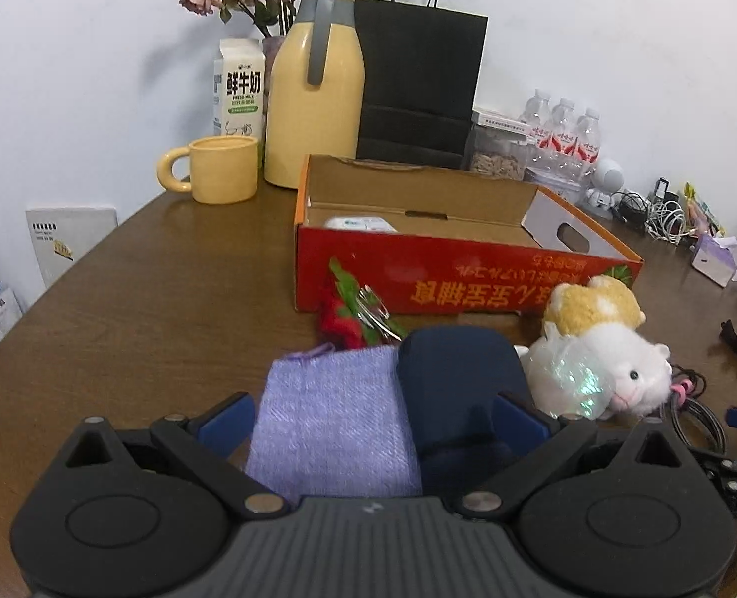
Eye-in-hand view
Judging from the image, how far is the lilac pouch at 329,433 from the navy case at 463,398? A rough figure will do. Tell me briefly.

Roughly 7 centimeters.

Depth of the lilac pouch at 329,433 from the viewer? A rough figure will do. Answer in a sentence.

It's roughly 18 centimeters from the lens.

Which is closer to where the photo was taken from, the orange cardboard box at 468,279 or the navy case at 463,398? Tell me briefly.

The navy case, I think.

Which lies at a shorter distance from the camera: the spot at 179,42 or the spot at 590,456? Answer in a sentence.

That would be the spot at 590,456.

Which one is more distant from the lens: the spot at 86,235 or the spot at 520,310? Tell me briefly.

The spot at 86,235, by depth.

